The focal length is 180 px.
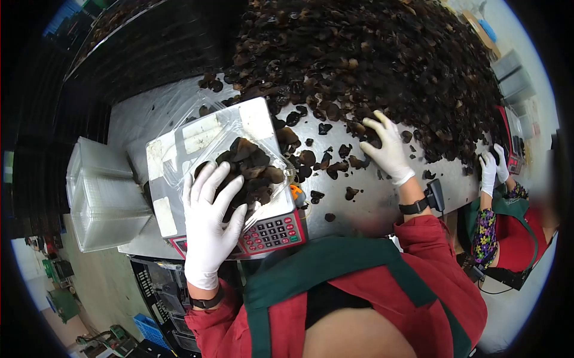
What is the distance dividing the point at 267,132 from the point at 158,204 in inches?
10.82

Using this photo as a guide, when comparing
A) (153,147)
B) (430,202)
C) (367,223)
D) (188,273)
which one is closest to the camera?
(188,273)

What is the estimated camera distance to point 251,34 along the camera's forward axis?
1.173 feet

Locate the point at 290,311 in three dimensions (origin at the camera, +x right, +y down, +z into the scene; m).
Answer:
(0.008, 0.176, 0.189)

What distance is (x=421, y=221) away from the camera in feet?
0.96

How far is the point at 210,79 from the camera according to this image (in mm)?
435

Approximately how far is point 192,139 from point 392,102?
48.1 cm

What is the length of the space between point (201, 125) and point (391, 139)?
1.294 ft

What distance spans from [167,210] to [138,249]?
0.32 m

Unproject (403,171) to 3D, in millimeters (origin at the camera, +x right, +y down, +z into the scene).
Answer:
(250, -9, 326)

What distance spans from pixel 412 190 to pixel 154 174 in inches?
21.73

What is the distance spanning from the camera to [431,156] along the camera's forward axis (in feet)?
1.27

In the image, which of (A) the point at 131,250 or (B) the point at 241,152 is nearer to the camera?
(B) the point at 241,152

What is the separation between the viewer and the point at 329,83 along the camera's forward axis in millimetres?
417

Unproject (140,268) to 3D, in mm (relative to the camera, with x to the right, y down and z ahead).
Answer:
(-560, 364, 481)

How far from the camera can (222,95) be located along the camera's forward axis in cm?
44.3

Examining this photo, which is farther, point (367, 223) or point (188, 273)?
point (367, 223)

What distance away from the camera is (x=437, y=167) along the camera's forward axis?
1.312 feet

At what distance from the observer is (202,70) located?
16.94 inches

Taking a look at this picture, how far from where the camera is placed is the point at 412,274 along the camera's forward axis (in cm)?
17.2

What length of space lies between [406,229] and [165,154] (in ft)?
1.76

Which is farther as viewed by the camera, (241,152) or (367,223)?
(367,223)

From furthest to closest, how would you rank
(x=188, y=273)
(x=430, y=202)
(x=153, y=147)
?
(x=153, y=147)
(x=430, y=202)
(x=188, y=273)
